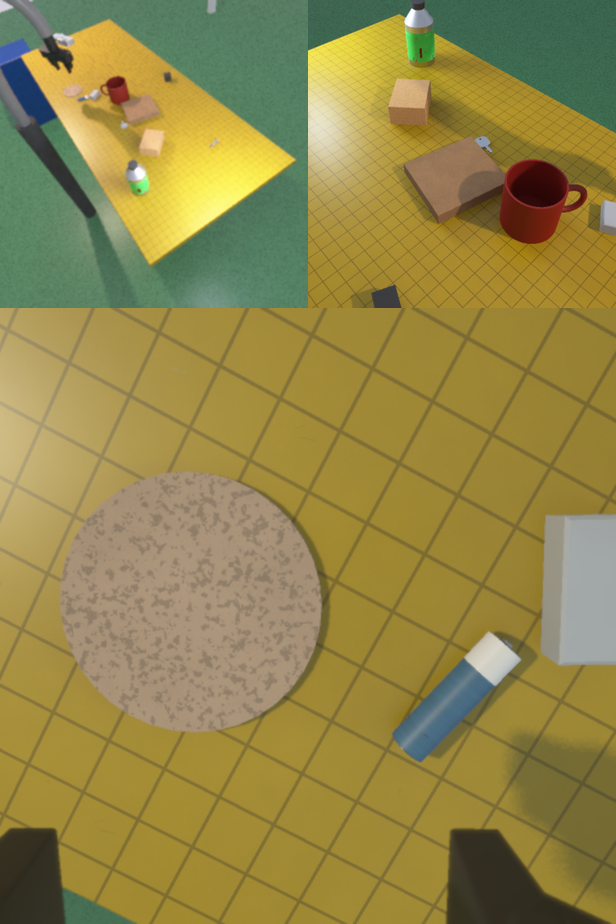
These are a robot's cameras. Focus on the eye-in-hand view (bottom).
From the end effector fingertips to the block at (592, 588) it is 0.153 m.
